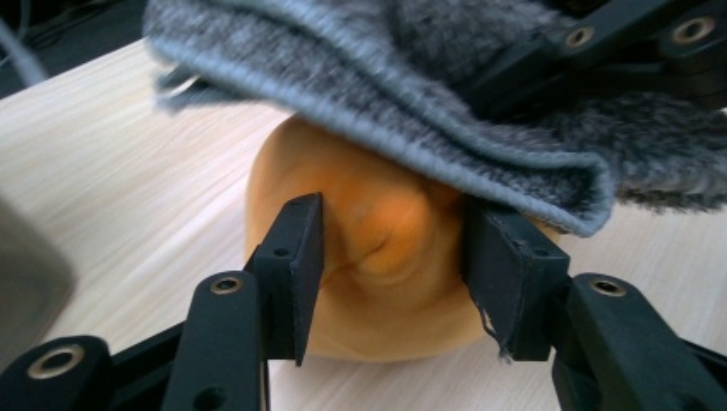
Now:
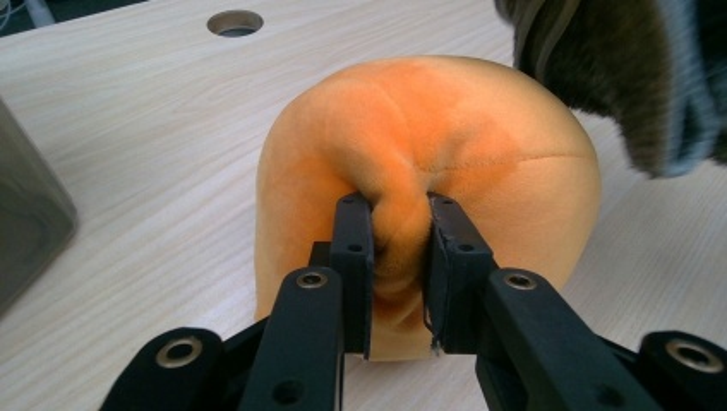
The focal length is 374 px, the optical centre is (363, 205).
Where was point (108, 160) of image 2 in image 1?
[98, 213]
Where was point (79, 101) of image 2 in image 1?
[65, 159]
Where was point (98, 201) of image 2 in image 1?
[92, 254]
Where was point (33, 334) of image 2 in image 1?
hidden
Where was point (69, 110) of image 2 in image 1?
[56, 169]
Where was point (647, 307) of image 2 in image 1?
hidden
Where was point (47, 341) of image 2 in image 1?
hidden
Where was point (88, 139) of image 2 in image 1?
[76, 195]
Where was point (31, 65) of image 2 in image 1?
[17, 130]
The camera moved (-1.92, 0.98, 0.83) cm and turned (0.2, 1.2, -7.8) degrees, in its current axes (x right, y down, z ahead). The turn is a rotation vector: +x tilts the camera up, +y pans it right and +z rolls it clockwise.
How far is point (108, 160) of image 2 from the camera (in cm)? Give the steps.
In image 1: (98, 213)
Lens distortion: small
Corrected for the turn = (98, 213) rotated by (-0.2, -1.2, 7.8) degrees = (87, 177)
Shift in x = 87 - 108 = -21 px
Pixels from centre = 87 - 363 = -276 px
Depth = (focal length * move right - pixels from centre * move ahead) / shift = (374 * (-1.92) - (-276) * 0.83) / (-21) = (-718.08 - (-229.08)) / (-21) = -489 / (-21) = 23.3 cm
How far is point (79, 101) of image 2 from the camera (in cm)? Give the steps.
In image 1: (65, 159)
Lens distortion: small
Corrected for the turn = (65, 159) rotated by (-0.2, -1.2, 7.8) degrees = (61, 118)
Shift in x = 61 - 79 = -18 px
Pixels from centre = 61 - 363 = -302 px
Depth = (focal length * move right - pixels from centre * move ahead) / shift = (374 * (-1.92) - (-302) * 0.83) / (-18) = (-718.08 - (-250.66)) / (-18) = -467.42 / (-18) = 26.0 cm
